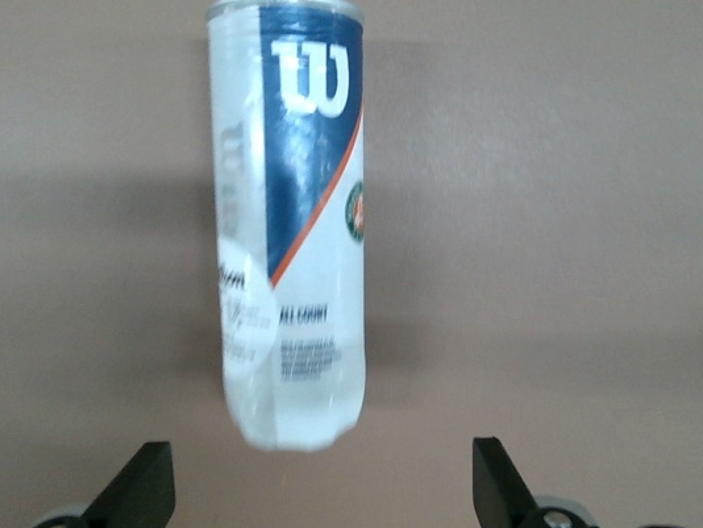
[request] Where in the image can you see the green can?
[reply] This photo doesn't show any green can.
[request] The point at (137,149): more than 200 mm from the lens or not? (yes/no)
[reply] Yes
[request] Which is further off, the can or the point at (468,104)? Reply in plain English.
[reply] The point at (468,104) lies farther out.
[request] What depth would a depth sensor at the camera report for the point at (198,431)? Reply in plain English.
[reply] Its depth is about 321 mm.
